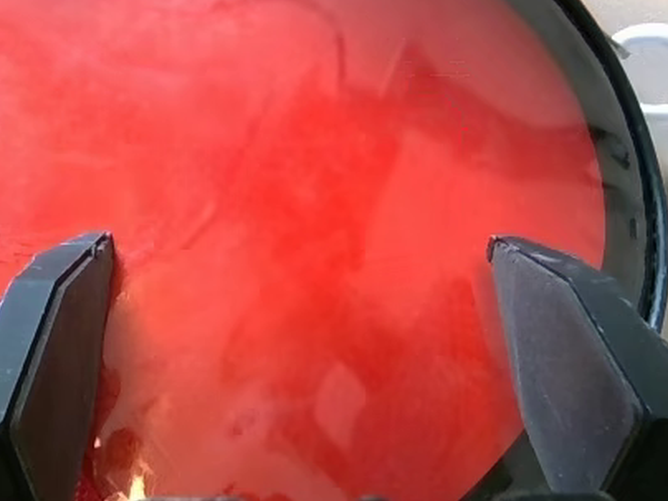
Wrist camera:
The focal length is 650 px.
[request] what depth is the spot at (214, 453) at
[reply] 11.4 centimetres
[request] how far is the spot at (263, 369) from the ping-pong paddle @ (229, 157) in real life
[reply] 4.3 centimetres
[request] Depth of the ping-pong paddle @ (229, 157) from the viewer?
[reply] 13.1 centimetres
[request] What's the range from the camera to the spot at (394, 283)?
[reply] 13.5 centimetres
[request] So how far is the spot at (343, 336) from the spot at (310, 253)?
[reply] 1.7 centimetres
